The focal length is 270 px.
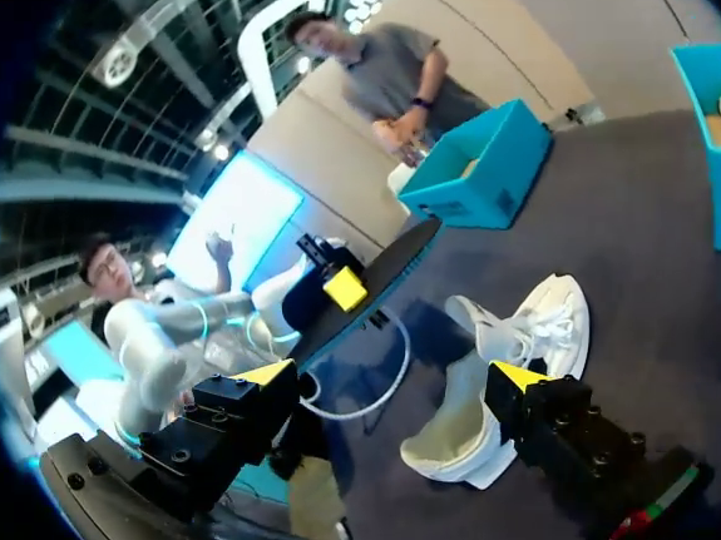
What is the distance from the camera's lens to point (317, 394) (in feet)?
2.489

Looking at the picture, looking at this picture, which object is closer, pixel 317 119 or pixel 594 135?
pixel 594 135

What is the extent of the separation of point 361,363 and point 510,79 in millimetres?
2325

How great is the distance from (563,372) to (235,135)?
248.34 inches

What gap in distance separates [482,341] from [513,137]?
48.0cm

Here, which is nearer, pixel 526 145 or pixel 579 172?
pixel 579 172

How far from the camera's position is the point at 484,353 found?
7.29 inches

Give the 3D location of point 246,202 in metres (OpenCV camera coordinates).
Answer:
(-0.833, -0.480, 1.744)

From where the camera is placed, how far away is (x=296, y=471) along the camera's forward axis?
6.285ft

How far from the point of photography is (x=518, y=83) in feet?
4.851

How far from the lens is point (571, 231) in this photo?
1.050 feet

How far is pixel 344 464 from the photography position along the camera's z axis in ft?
1.470

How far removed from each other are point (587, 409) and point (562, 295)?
24.0cm

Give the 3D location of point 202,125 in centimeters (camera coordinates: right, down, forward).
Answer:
(-342.4, -296.1, 422.0)

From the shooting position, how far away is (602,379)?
175 millimetres

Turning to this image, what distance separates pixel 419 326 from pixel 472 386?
29.9 cm

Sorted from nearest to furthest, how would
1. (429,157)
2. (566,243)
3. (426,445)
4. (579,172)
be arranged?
1. (426,445)
2. (566,243)
3. (579,172)
4. (429,157)

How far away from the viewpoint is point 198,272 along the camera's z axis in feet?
5.601

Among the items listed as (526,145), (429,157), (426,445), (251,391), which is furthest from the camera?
(429,157)

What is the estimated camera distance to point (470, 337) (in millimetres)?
400

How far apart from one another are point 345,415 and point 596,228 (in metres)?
0.635

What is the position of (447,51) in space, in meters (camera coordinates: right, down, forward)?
(0.631, -1.777, 1.511)

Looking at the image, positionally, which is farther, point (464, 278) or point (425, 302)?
point (425, 302)
